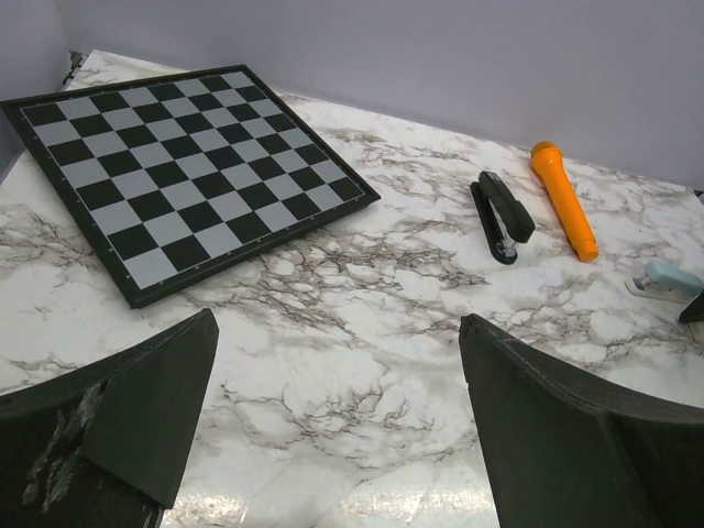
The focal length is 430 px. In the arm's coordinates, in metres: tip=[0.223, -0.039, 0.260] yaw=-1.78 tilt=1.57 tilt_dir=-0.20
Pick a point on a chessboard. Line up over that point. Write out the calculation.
Chessboard: pixel (184, 175)
Where the gripper would land: (262, 490)
Error right in the image ~ -0.134 m
Error up in the image ~ 0.308 m
Image right, in the arm's axes = (cos(yaw), sin(yaw)) = (cos(-1.78), sin(-1.78)) = (-0.208, -0.978)
Image up, in the arm's axes = (-sin(yaw), cos(yaw)) = (0.978, -0.208)
Move = error right * image right + error up * image up = -0.134 * (-0.208, -0.978) + 0.308 * (0.978, -0.208) = (0.329, 0.067) m
Target = tip + move = (0.223, -0.039) + (0.329, 0.067) = (0.552, 0.028) m
Distance to move = sqrt(0.329**2 + 0.067**2) = 0.336 m
Lined up to begin with (within 0.02 m)? 0.336 >= 0.02, so no
